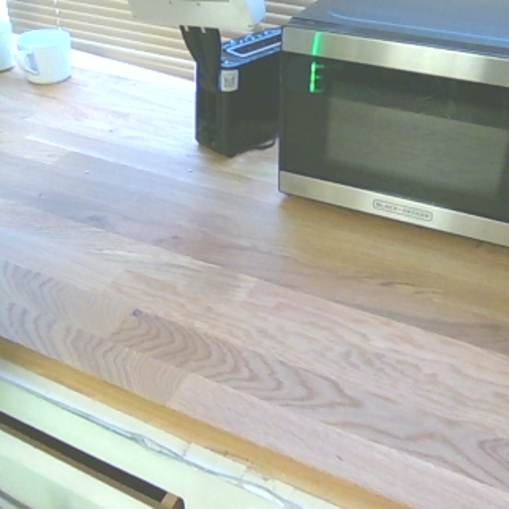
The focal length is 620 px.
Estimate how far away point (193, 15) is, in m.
0.81
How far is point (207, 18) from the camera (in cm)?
80.0
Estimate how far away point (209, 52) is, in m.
0.85
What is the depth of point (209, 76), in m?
0.88
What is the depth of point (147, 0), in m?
0.83
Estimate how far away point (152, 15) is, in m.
0.84
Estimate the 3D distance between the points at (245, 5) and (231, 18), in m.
0.04
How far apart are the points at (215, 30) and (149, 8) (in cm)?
9.5
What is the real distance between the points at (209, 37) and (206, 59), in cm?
4.0
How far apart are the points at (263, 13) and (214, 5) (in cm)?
6.2
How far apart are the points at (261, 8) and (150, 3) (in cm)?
15.8
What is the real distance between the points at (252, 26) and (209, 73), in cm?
12.8
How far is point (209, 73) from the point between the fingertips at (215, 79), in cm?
2.0
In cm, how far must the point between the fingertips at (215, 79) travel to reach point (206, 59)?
4.3
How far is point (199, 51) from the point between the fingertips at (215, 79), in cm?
5.5
